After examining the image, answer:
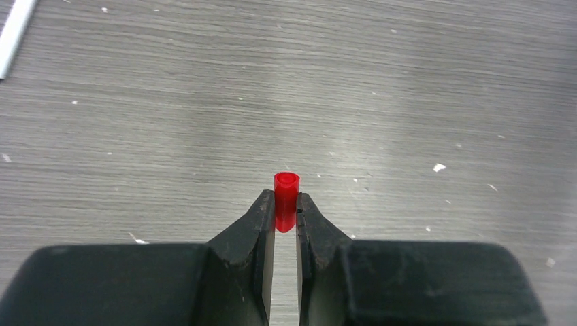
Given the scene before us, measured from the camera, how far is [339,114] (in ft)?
0.831

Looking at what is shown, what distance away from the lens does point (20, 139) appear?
0.225 metres

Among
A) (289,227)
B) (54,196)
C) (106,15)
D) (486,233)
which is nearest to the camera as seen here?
(289,227)

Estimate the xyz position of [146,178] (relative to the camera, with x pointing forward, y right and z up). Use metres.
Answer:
(0.244, -0.118, -0.011)

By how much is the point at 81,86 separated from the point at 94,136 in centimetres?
3.9

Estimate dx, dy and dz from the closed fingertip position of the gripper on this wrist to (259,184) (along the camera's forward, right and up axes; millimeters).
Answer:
(108, -22, 1)

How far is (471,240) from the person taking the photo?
29.9 cm

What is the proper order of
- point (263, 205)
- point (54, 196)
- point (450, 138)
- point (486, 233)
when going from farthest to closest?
point (486, 233) → point (450, 138) → point (54, 196) → point (263, 205)

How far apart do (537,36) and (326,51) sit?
0.636 feet

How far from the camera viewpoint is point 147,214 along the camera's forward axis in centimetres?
25.1

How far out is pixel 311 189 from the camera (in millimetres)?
265

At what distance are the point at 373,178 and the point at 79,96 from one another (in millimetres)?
252

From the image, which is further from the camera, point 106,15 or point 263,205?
point 106,15

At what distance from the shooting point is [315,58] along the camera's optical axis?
24.1 centimetres

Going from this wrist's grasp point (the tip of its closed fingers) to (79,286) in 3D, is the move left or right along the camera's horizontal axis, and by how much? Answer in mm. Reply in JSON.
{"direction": "left", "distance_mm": 20}

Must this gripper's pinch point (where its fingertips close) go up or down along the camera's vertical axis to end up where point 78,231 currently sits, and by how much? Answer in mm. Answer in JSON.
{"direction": "down", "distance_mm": 39}

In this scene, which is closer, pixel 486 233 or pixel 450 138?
pixel 450 138

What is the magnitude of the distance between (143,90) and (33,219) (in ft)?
0.465

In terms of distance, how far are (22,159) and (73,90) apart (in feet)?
0.228

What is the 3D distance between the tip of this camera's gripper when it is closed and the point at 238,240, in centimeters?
6.6

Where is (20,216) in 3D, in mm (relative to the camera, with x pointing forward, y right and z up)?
(238, -219, -42)

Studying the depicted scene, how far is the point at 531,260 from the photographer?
0.315m

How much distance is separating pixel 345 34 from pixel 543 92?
20.0 centimetres

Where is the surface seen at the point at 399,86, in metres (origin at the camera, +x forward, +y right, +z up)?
(0.255, 0.097, 0.068)

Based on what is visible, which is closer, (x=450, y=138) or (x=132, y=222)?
(x=132, y=222)

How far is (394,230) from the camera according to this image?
0.285 metres

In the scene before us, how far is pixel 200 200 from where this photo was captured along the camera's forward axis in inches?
10.00
